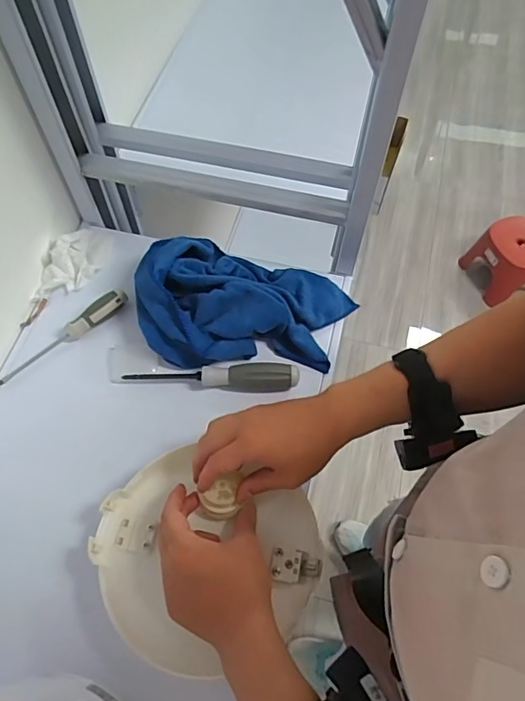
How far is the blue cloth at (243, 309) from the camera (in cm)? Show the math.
Edges: (135, 298), (329, 359)
Real size across the line of sight: about 25.6 cm
Size in the image = sqrt((329 - 135)^2 + (359 - 298)^2) = 203 px
Focal length: about 490 px
Distance from the camera = focal length * real size / size in the image = 490 * 25.6 / 203 = 61.8 cm
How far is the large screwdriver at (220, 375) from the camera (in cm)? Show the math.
Edges: (119, 377), (299, 377)
Real size across the line of sight: about 21.8 cm
Size in the image = 299 - 119 = 180 px
Distance from the camera = focal length * real size / size in the image = 490 * 21.8 / 180 = 59.3 cm
